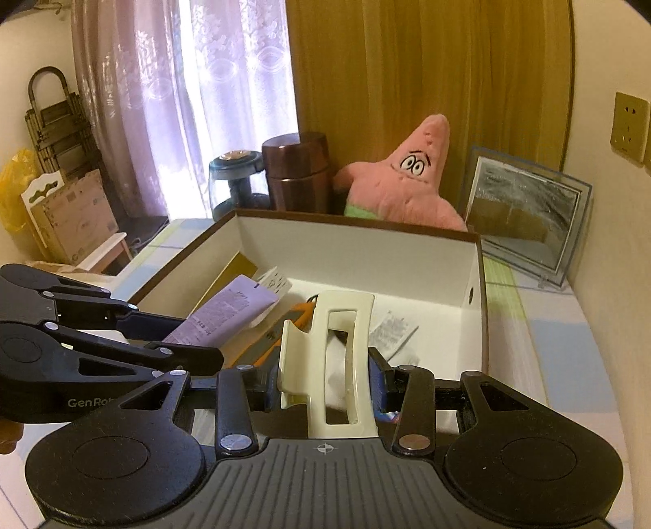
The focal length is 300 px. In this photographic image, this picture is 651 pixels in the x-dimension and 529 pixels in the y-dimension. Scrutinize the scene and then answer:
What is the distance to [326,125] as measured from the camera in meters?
0.49

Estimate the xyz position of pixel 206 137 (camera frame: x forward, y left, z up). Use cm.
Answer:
(138.4, 62.5, 76.5)

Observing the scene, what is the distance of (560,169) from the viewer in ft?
1.36

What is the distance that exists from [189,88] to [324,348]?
5.365ft

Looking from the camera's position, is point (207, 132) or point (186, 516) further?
point (207, 132)

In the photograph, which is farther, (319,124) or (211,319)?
(319,124)

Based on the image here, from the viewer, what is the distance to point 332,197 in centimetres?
50.3

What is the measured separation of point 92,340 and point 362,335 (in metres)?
0.12

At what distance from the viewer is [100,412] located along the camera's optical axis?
2.20 inches

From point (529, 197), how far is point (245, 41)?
4.440 feet

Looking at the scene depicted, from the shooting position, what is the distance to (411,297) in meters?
0.41

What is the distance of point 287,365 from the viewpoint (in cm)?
12.3

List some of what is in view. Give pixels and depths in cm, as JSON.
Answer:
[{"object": "box", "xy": [480, 293], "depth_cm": 26.0}, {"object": "checked cloth", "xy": [562, 350], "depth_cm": 30.9}]

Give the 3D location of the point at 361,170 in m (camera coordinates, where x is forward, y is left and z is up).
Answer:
(0.477, -0.058, 0.186)

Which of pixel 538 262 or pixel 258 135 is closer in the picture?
pixel 538 262

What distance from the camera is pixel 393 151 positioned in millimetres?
492

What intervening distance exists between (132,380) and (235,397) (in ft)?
0.19

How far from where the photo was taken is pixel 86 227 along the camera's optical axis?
125.9cm
